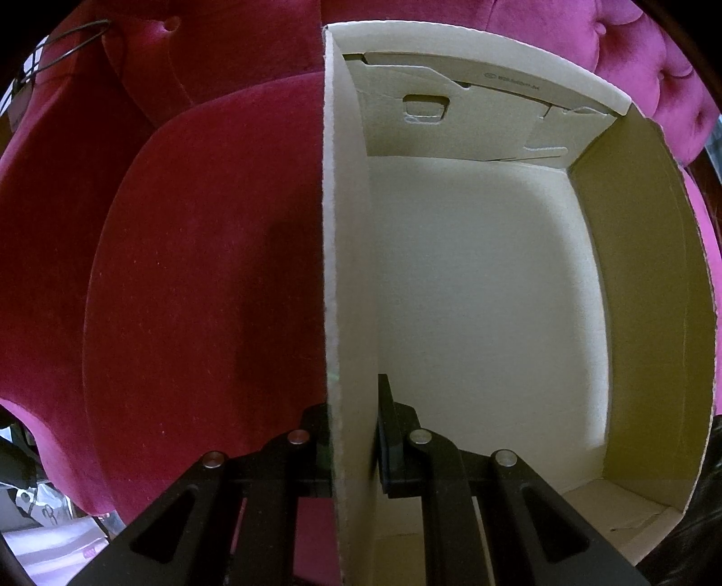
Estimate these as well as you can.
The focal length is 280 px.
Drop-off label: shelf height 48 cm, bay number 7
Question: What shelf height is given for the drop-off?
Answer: 48 cm

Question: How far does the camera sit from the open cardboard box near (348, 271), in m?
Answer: Approximately 0.071m.

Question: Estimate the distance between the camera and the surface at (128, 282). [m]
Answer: 0.185m.

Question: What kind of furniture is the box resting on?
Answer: A red and pink velvet seat.

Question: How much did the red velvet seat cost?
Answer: I can't tell its price from the photo.

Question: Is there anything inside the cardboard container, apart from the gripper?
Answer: No, it looks empty.

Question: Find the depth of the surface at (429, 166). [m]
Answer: Around 0.181m.

